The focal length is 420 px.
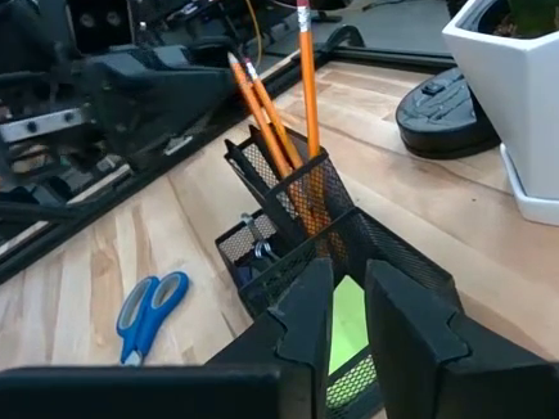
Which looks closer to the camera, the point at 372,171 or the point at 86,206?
the point at 372,171

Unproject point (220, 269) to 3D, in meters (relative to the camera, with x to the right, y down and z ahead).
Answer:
(-0.057, 0.059, 0.422)

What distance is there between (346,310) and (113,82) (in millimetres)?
209

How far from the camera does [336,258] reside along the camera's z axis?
0.32 metres

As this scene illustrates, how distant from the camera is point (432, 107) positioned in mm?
394

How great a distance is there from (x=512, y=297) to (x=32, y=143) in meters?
0.28

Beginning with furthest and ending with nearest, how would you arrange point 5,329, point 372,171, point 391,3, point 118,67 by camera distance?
1. point 391,3
2. point 5,329
3. point 372,171
4. point 118,67

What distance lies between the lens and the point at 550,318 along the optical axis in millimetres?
218

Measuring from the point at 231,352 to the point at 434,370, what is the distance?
0.101ft

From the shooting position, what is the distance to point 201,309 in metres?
0.39

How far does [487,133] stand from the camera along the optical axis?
0.35 meters

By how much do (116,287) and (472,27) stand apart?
1.453 ft

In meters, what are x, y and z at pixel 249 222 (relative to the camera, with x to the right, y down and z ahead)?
(-0.025, 0.012, 0.373)

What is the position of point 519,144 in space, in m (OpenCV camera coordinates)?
(0.144, -0.039, 0.238)

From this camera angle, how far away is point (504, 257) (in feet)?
0.86

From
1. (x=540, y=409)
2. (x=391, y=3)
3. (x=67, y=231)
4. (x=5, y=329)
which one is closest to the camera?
(x=540, y=409)

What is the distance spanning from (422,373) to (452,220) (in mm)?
269

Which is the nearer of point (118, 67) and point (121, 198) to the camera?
point (118, 67)

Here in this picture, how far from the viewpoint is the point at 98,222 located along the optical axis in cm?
69.1

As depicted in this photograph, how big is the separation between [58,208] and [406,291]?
0.71 meters

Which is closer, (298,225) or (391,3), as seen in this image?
(298,225)

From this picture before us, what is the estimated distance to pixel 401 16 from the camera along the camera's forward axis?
3492 mm

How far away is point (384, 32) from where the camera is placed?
3375mm
